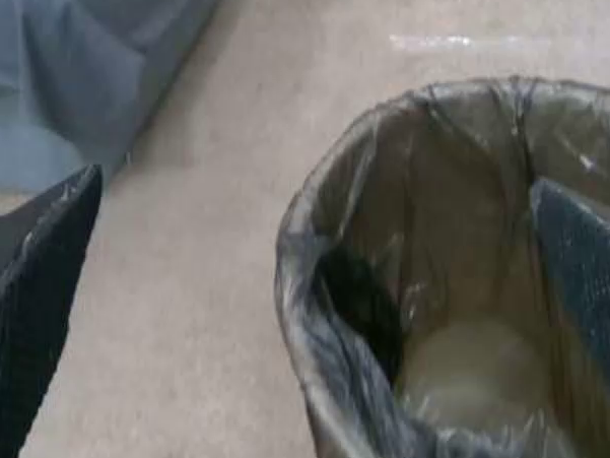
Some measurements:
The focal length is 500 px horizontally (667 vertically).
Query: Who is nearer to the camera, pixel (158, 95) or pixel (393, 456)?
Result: Pixel (393, 456).
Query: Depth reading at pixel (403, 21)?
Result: 35.6 inches.
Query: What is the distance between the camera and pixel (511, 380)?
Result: 18.9 inches.
